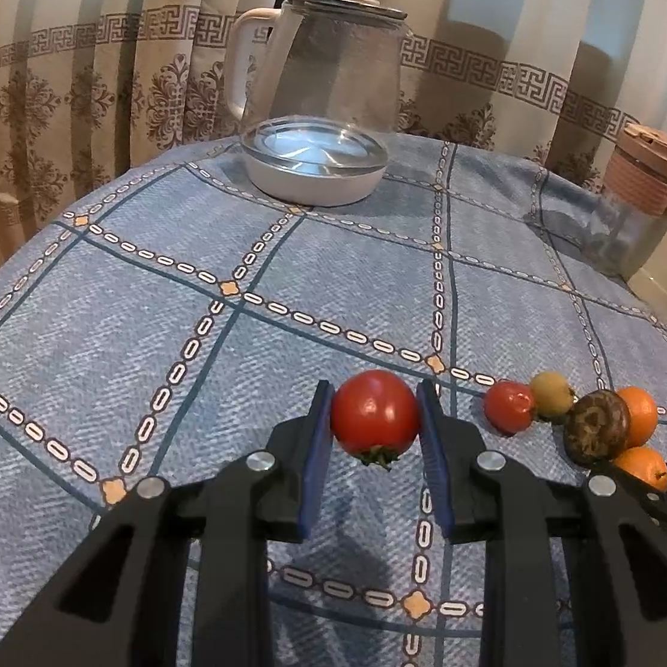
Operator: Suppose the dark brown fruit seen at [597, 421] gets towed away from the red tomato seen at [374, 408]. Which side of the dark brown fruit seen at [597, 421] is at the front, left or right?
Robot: right
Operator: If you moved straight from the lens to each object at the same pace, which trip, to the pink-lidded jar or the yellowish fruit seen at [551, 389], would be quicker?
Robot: the yellowish fruit
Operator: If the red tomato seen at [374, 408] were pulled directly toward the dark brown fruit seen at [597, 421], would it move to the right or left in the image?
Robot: right
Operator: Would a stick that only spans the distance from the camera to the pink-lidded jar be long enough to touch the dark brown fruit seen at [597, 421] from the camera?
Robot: yes
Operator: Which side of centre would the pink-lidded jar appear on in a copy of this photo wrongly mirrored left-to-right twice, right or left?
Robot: right
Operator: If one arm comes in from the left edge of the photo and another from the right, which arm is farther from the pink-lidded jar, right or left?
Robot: left
